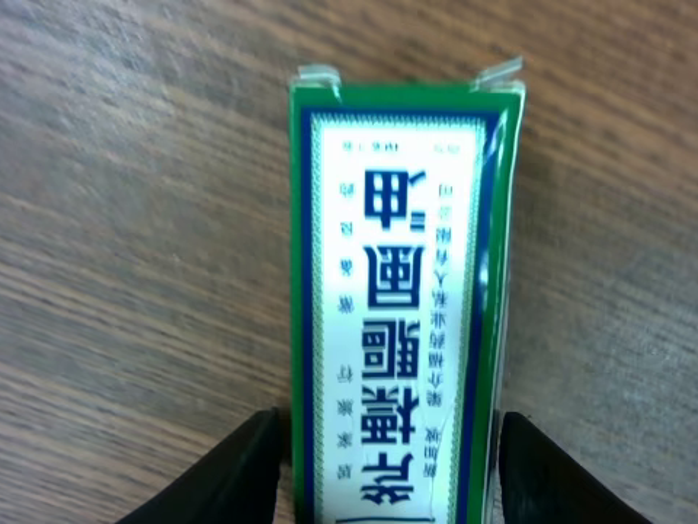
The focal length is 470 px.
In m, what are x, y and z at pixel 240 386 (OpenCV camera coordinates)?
(-0.022, 0.026, 0.100)

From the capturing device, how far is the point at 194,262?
0.097m

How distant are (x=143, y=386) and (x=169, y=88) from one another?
0.060 metres

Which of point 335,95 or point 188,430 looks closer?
point 335,95

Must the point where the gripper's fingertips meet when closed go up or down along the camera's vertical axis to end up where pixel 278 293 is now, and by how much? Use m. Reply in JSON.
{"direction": "up", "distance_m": 0.028}

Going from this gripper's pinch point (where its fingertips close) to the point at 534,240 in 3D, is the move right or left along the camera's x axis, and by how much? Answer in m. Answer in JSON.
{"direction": "right", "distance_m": 0.030}

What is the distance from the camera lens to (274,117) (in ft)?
0.301

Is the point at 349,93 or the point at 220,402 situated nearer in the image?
the point at 349,93

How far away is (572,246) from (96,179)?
0.312 ft

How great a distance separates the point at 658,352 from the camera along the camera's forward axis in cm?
9.5

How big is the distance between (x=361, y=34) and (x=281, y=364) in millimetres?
67

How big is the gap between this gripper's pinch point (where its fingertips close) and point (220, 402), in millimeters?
36

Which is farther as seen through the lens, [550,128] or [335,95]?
[550,128]

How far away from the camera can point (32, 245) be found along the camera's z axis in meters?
0.098

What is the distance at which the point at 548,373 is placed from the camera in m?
0.097

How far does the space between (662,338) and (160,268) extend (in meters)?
0.105

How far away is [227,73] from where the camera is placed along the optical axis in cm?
9.1

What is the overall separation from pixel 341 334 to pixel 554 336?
2.07 inches

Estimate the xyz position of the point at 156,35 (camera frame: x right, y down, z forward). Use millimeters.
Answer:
(-36, -42, 90)

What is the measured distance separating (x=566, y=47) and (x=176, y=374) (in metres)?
0.102

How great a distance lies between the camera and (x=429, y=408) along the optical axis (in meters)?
0.071

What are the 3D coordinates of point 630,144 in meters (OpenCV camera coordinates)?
(0.056, -0.023, 0.089)

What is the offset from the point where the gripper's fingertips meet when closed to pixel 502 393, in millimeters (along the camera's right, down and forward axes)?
(25, -6, 4)

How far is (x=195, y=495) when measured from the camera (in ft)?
0.206

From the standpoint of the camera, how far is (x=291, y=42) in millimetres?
89
